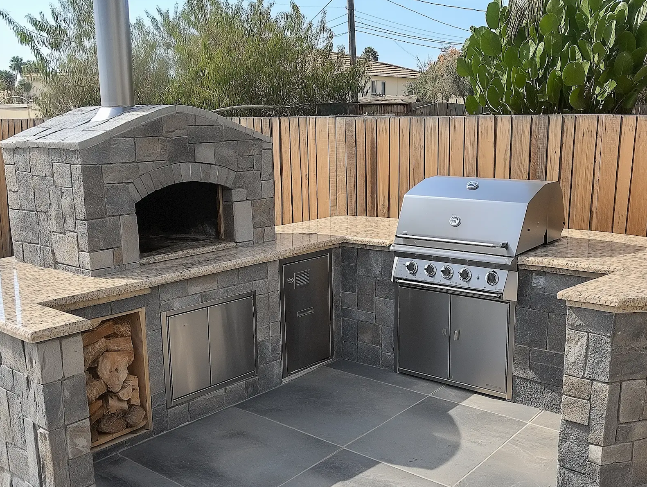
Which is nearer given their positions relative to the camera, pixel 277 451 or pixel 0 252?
pixel 277 451

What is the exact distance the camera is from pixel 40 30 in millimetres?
13154

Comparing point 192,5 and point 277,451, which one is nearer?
point 277,451

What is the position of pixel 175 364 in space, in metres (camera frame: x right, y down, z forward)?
(-0.90, 0.74, 3.86)

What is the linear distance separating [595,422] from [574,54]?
14.3 ft

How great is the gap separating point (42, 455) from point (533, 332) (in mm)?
2817

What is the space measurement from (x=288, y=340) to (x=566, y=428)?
6.98ft

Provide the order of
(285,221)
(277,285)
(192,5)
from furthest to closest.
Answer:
(192,5) → (285,221) → (277,285)

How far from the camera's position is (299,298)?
4.59 metres

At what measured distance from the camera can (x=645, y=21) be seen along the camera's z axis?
6.12 meters

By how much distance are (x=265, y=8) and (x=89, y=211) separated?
25.5ft

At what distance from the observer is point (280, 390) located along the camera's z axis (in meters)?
4.47

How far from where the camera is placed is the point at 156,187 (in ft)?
12.9

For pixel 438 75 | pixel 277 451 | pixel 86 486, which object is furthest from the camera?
pixel 438 75

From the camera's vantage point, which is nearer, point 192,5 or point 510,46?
point 510,46

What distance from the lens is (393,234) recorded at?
4845 mm

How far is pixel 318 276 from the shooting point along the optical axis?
15.4 ft

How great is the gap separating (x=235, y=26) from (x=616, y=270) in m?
8.16

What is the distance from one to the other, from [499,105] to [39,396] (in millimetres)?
5619

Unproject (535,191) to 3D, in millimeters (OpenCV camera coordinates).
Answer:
(1358, -335, 3997)

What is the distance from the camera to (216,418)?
13.3 feet

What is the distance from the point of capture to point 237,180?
4.40 m

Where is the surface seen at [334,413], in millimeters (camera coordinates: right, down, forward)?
(72, 1097, 4069)
